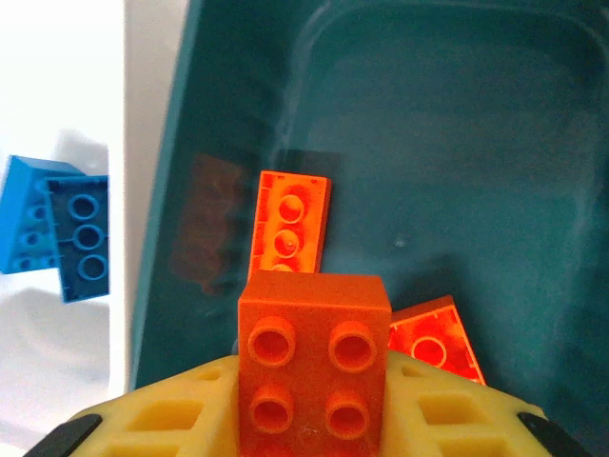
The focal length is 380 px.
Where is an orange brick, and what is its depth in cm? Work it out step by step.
Pixel: (292, 202)
Edges: (254, 223), (324, 232)
Apparent span = sqrt((324 - 254)**2 + (232 - 223)**2) = 71 px
True span ~ 3.2 cm
Depth = focal length * true span / apparent span = 380 * 3.2 / 71 = 17.1 cm
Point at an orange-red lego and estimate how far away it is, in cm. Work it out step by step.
Pixel: (314, 330)
Edges: (240, 363), (385, 363)
Apparent span = 385 - 240 = 145 px
True span ~ 3.0 cm
Depth = focal length * true span / apparent span = 380 * 3.0 / 145 = 7.9 cm
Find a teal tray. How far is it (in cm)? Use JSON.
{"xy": [451, 118], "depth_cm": 15.9}
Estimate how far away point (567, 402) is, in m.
0.137
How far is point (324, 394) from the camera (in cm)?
7.8
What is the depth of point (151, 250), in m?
0.132
